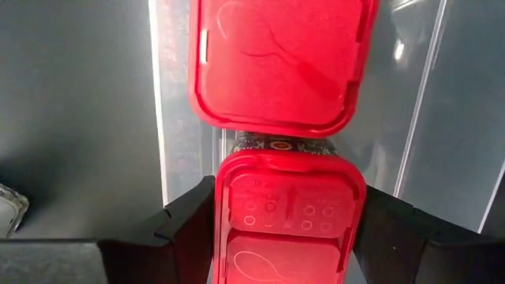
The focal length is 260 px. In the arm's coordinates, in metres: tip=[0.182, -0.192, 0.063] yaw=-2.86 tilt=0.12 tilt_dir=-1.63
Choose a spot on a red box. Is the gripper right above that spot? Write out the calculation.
Red box: pixel (281, 229)
Spot straight below the gripper: (278, 188)
Gap right in the picture ≈ -0.003 m
Gap up in the picture ≈ 0.000 m
Picture right, in the arm's axes = (cos(yaw), sin(yaw)) = (cos(-2.86), sin(-2.86)) = (-0.961, -0.278)
Picture up, in the arm's axes = (-sin(yaw), cos(yaw)) = (0.278, -0.961)
Move = gap right × picture right + gap up × picture up = -0.003 × (-0.961, -0.278) + 0.000 × (0.278, -0.961) = (0.003, 0.001) m
Target = tip + move = (0.182, -0.192) + (0.003, 0.001) = (0.185, -0.191) m
Distance to move = √(0.003² + 0.001²) = 0.003 m
Lined up (within 0.02 m)? 0.003 < 0.02, so yes
